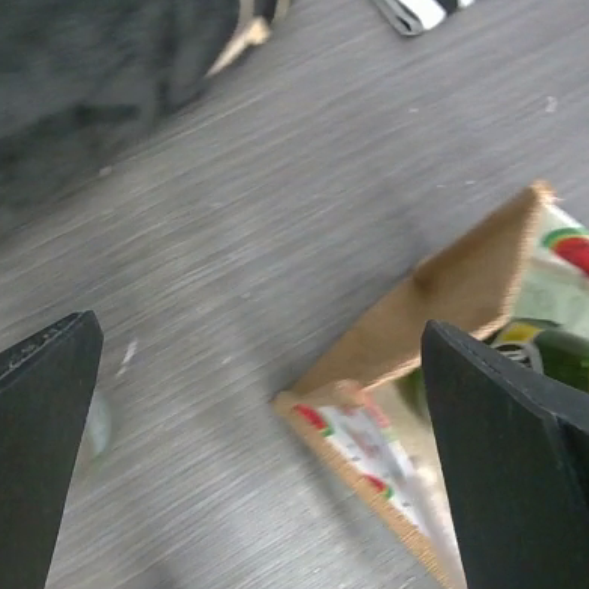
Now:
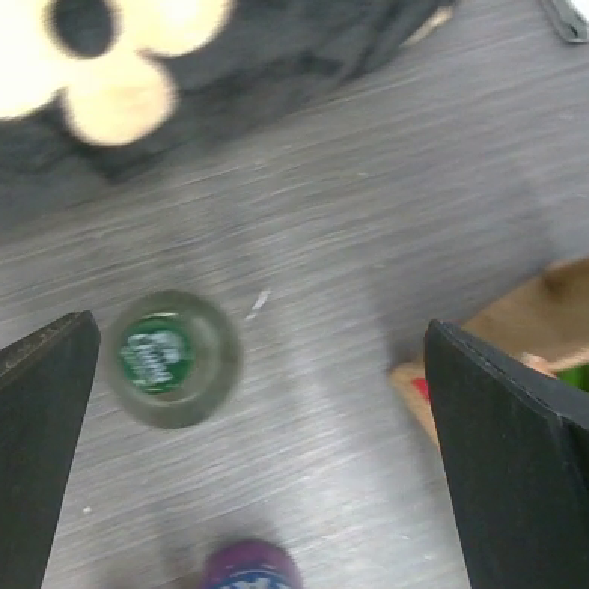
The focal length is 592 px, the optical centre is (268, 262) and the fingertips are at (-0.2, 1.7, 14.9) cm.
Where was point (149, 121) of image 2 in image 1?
out of view
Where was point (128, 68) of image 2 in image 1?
out of view
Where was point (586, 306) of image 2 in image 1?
[446, 301]
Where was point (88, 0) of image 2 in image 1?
out of view
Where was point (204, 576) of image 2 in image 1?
out of view
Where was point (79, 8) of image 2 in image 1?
out of view
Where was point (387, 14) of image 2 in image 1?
[164, 50]
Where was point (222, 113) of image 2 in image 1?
[8, 181]
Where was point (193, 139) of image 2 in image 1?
out of view
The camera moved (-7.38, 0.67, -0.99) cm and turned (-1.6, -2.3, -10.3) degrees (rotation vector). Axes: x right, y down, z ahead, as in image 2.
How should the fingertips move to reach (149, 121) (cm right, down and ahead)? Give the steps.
Same point in image 1: out of view, so can't triangulate
Depth ≈ 24.7 cm
Right of the camera = (x - centre x) × depth / focal length = (149 - 268) × 24.7 / 592 = -5.0 cm
Down from the camera = (y - centre y) × depth / focal length = (121 - 262) × 24.7 / 592 = -5.9 cm
From the fingertips = (right, down, depth) - fingertips = (-5.0, -5.9, 24.7) - (-0.2, 1.7, 14.9) = (-4.8, -7.6, 9.8) cm
Would closing now pinch that exact spot? no
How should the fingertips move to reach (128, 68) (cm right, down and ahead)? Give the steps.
Same point in image 1: out of view, so can't triangulate
Depth ≈ 21.8 cm
Right of the camera = (x - centre x) × depth / focal length = (128 - 268) × 21.8 / 592 = -5.2 cm
Down from the camera = (y - centre y) × depth / focal length = (68 - 262) × 21.8 / 592 = -7.1 cm
From the fingertips = (right, down, depth) - fingertips = (-5.2, -7.1, 21.8) - (-0.2, 1.7, 14.9) = (-5.0, -8.8, 6.9) cm
Would closing now pinch that exact spot? no
